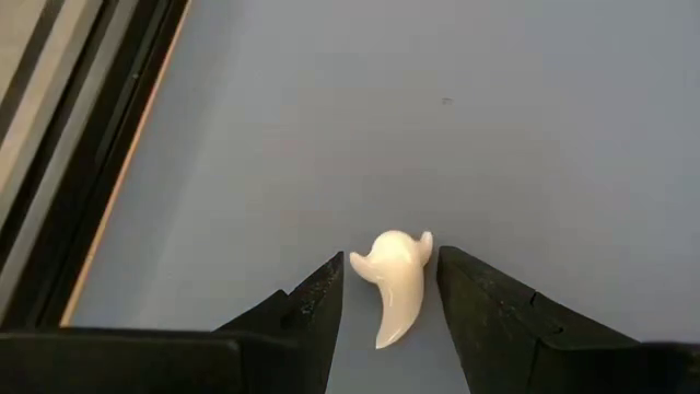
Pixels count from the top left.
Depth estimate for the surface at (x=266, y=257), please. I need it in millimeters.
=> Maybe 115 mm.
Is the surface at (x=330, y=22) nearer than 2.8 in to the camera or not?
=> no
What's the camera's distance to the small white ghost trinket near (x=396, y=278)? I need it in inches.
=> 3.8 in or so.
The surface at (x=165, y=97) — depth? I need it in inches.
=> Maybe 5.1 in.
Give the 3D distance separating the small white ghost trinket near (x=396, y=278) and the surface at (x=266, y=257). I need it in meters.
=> Best guess: 0.044 m.
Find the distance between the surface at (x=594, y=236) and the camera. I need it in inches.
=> I'd estimate 4.1 in.
